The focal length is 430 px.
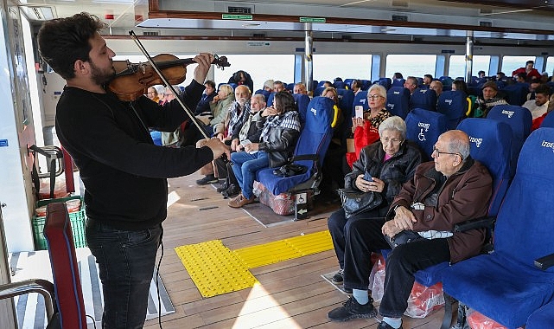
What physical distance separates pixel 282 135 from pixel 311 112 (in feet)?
1.25

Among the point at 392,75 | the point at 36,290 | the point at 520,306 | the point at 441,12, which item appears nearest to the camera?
the point at 36,290

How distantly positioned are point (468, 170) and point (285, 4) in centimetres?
478

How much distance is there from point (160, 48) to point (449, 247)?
8.59 meters

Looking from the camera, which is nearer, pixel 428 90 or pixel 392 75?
pixel 428 90

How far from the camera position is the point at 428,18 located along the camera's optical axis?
7.68m

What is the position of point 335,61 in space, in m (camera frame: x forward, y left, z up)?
(12.32, -1.68, 2.93)

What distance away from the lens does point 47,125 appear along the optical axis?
905 cm

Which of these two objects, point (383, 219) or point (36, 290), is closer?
point (36, 290)

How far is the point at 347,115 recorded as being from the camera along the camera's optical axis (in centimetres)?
578

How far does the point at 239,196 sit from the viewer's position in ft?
15.8

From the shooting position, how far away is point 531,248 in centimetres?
224

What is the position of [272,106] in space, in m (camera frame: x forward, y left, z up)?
(4.73, 0.05, 0.64)

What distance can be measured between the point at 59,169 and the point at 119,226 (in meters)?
2.85

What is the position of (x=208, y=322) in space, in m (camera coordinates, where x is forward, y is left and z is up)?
(2.63, 0.42, -0.96)

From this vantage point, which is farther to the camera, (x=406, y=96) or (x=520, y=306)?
(x=406, y=96)

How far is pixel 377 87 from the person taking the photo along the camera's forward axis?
4113 millimetres

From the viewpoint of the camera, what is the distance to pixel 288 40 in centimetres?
1064

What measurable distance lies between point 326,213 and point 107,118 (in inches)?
129

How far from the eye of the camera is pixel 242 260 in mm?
3439

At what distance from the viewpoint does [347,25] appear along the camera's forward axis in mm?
7270

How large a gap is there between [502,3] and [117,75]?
19.4 ft

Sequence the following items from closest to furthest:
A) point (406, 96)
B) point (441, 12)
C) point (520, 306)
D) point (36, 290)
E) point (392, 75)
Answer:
1. point (36, 290)
2. point (520, 306)
3. point (406, 96)
4. point (441, 12)
5. point (392, 75)
